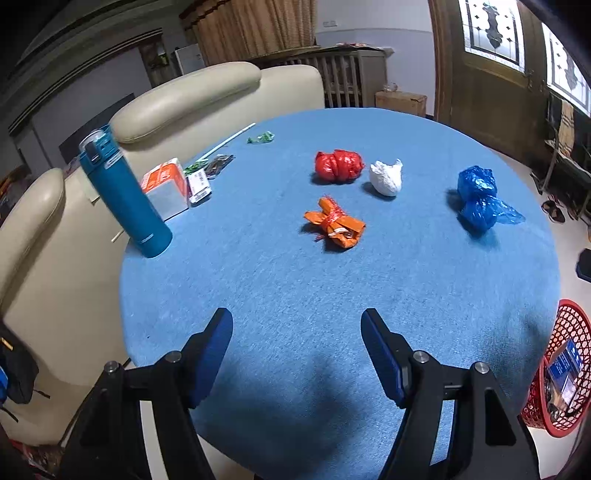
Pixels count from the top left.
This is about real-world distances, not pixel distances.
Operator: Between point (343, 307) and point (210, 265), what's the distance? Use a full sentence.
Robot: The actual distance between point (343, 307) and point (210, 265) is close to 18.0 cm.
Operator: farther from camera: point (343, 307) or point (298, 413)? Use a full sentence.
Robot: Of point (343, 307) and point (298, 413), the one farther from the camera is point (343, 307).
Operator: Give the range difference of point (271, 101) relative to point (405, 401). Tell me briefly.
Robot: The extra depth of point (271, 101) over point (405, 401) is 64.5 cm.
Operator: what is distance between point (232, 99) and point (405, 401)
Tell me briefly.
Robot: From point (232, 99) to point (405, 401) it is 81.3 cm.
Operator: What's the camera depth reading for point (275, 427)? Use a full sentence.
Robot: From where the picture was taken, point (275, 427) is about 15.2 cm away.
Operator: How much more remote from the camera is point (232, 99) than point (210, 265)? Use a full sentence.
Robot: The difference in camera distance, point (232, 99) minus point (210, 265), is 31.2 cm.
